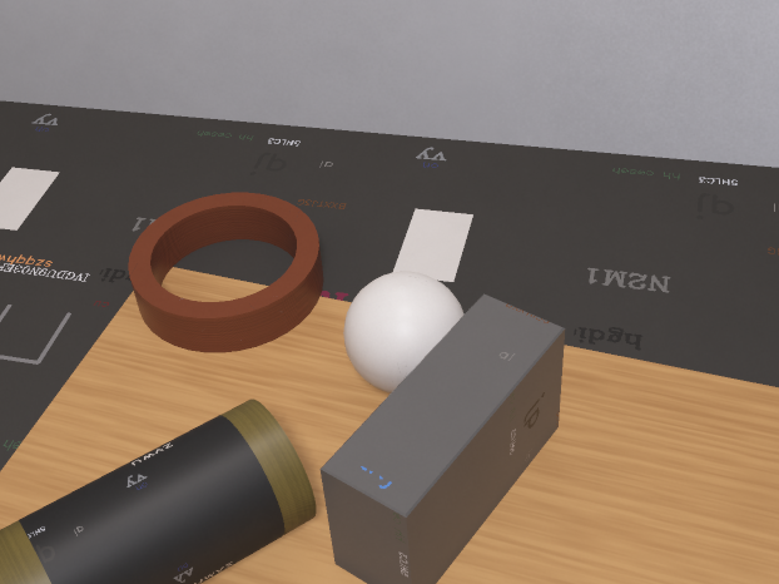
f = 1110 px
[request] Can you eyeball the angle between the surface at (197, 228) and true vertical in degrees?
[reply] 0 deg
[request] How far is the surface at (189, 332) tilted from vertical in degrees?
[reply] 0 deg
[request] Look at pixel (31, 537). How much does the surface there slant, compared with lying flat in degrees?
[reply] 6 deg
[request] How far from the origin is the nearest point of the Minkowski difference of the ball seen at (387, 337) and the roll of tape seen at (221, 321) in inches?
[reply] 1.5 in
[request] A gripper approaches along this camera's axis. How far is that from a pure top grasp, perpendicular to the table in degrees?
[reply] 47 deg
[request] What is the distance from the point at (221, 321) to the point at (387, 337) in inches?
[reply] 3.7 in
